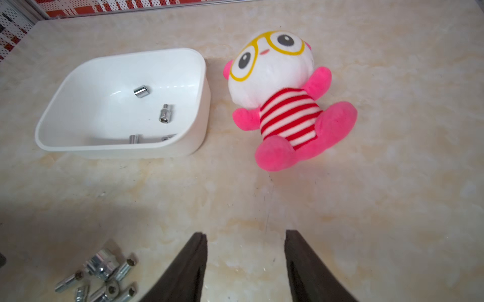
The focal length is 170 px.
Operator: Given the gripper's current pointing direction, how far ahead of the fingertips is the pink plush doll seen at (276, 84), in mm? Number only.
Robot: 151
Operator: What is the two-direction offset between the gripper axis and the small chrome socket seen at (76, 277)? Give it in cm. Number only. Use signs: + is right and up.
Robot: [-21.1, -14.3]
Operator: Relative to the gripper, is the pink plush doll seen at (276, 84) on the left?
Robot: No.
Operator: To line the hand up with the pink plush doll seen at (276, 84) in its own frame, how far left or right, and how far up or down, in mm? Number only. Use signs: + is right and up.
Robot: [38, 62]
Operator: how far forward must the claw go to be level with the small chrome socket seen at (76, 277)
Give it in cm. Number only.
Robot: 5.9
